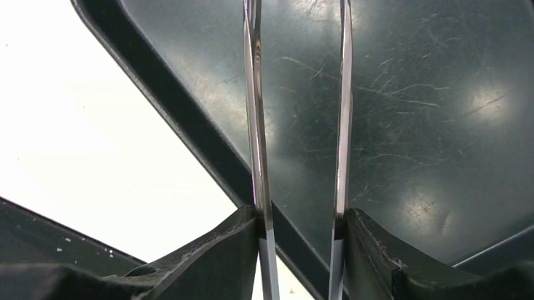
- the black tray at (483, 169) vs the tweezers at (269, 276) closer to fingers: The tweezers.
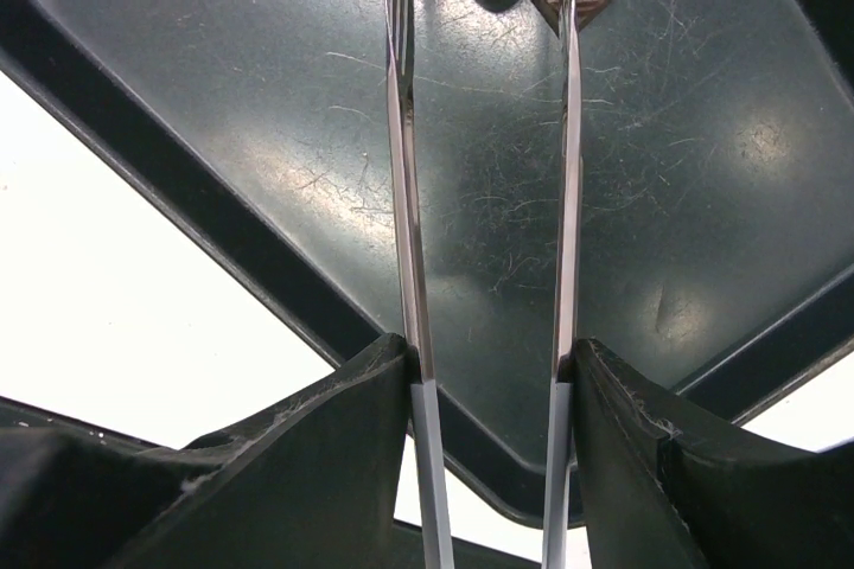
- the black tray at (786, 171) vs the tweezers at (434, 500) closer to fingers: The tweezers.
